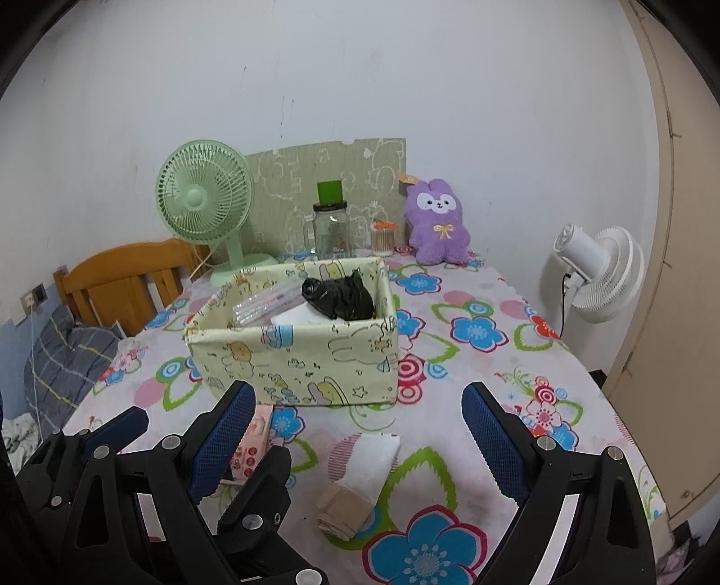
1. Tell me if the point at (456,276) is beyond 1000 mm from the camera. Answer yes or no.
No
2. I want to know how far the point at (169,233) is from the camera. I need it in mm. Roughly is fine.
667 mm or so.
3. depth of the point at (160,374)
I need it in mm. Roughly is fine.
Maybe 311 mm.
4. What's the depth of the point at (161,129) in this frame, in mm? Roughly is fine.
Somewhere near 512 mm.
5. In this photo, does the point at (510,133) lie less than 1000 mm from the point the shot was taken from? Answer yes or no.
Yes
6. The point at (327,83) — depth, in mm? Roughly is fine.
Looks like 501 mm.
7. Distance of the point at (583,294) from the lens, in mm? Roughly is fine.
It's 559 mm away.
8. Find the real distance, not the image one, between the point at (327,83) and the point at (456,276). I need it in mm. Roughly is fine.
About 545 mm, straight-line.
